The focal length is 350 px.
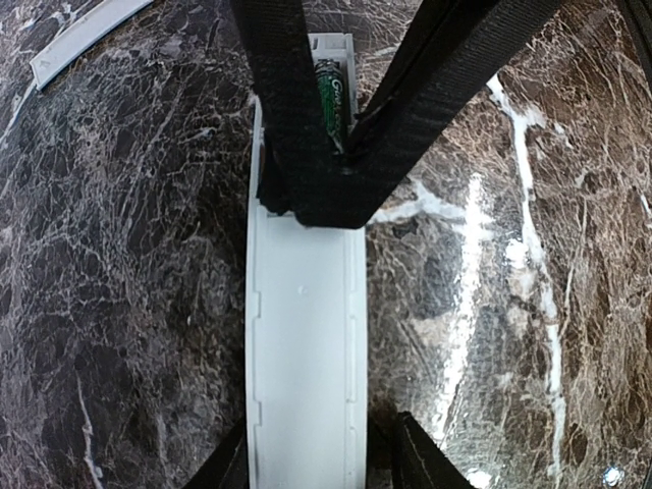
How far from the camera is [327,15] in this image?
0.409 ft

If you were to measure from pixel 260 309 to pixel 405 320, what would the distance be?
4.6 centimetres

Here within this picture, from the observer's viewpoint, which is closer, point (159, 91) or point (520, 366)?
point (520, 366)

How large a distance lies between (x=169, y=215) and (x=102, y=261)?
0.101 ft

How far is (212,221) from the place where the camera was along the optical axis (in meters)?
0.109

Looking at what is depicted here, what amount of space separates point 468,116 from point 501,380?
9.3 cm

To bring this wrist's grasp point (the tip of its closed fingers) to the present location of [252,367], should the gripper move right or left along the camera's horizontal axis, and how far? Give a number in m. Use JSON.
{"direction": "left", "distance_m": 0.018}

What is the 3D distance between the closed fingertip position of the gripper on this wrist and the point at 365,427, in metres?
0.021

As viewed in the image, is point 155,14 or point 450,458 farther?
point 155,14

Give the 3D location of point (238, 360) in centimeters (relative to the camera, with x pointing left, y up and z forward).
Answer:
(2.4, -3.5, 10.0)

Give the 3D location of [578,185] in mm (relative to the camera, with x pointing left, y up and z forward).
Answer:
(-101, 23, 108)

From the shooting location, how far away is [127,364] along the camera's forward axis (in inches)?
3.95

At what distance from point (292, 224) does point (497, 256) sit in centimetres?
6.8

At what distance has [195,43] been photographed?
12.4 centimetres

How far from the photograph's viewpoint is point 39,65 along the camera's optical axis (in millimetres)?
125

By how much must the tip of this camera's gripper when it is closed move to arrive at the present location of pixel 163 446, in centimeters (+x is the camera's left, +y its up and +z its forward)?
(5.3, -1.2, 0.2)

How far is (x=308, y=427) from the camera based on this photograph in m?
0.075

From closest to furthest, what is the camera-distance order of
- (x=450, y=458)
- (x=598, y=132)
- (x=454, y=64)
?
1. (x=454, y=64)
2. (x=450, y=458)
3. (x=598, y=132)

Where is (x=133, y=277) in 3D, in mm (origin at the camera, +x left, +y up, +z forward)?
(61, -11, 106)

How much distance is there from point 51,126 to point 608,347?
24.9 centimetres

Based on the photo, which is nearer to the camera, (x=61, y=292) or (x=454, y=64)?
(x=454, y=64)

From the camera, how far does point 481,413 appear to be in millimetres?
95

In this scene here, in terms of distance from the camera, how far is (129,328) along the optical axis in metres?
0.103

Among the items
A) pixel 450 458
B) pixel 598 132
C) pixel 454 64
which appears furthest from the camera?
pixel 598 132

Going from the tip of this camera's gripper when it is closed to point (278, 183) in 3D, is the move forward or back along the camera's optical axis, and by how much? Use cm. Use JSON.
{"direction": "back", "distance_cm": 2.1}

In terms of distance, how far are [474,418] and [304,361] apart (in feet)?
0.205

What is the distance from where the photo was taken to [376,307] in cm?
10.3
